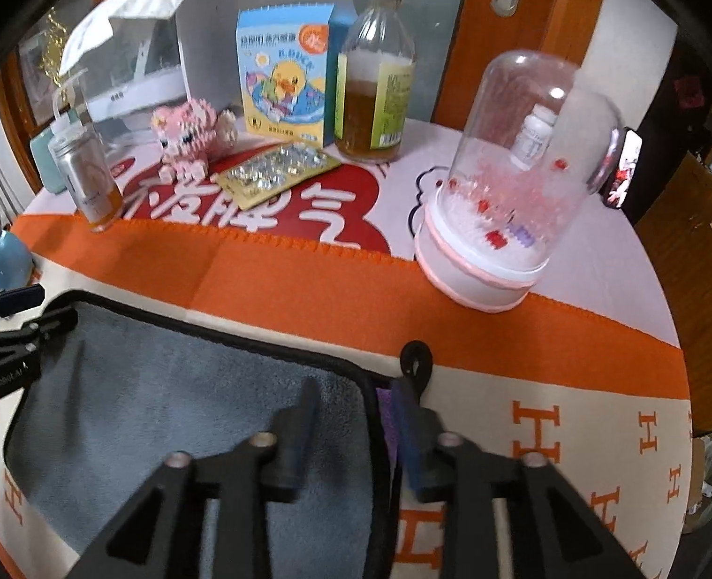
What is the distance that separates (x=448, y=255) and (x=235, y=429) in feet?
0.538

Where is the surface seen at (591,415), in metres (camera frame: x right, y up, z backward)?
(0.189, -0.096, -0.154)

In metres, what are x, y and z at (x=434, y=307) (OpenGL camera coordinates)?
(0.054, -0.012, -0.195)

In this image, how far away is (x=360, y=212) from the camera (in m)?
0.244

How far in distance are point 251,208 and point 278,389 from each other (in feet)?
0.545

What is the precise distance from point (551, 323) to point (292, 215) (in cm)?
23.7

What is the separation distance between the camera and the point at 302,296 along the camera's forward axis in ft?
0.623

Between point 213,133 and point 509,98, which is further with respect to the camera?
point 213,133

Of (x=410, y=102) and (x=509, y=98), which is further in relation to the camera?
(x=410, y=102)

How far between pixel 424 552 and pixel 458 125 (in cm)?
51.9

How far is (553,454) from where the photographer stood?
0.456 ft

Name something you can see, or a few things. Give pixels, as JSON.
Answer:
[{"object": "clear dome", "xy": [522, 143]}]

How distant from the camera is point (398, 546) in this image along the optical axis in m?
0.108

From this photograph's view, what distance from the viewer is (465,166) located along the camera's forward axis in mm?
158

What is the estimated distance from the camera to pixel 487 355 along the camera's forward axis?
0.177 metres

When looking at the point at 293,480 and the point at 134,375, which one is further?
the point at 134,375

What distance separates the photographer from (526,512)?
44 mm

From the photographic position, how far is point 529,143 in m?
0.118
